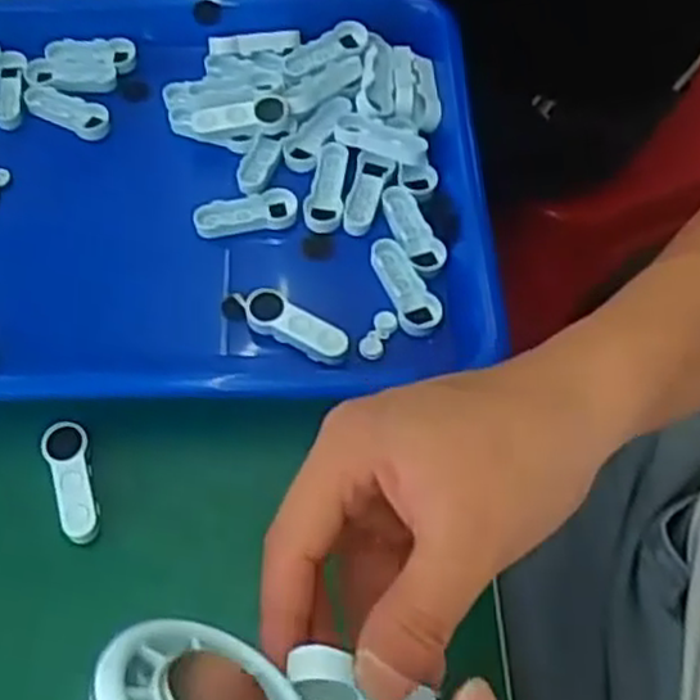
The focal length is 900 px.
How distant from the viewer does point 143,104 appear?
46.8 centimetres

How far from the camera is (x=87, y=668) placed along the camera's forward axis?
1.135ft

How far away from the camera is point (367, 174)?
453 mm

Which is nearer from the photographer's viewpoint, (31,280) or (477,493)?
(477,493)

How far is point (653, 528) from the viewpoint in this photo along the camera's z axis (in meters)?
0.441

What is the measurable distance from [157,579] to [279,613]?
0.126 meters

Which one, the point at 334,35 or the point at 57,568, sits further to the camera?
the point at 334,35

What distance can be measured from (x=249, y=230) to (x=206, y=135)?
2.33 inches

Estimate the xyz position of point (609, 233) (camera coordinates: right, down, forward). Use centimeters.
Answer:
(24.5, -11.2, 87.4)

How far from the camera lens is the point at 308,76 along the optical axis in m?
0.460

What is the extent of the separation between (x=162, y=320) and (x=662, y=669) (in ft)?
0.876

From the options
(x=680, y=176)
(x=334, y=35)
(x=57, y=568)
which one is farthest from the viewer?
(x=680, y=176)

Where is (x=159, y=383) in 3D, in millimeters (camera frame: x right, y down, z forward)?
(-78, 14, 365)

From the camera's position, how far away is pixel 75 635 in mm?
351

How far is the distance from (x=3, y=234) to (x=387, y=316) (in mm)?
190

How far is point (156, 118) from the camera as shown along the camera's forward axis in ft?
1.527

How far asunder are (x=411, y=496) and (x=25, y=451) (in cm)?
19.8

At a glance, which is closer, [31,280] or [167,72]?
[31,280]

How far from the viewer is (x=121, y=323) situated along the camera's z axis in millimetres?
406

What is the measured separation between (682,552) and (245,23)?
1.129 feet

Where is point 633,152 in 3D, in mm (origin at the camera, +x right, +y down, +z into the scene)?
(251, -176, 815)

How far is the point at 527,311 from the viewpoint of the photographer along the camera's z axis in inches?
35.35

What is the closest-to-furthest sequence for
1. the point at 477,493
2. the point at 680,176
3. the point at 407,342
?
the point at 477,493 < the point at 407,342 < the point at 680,176
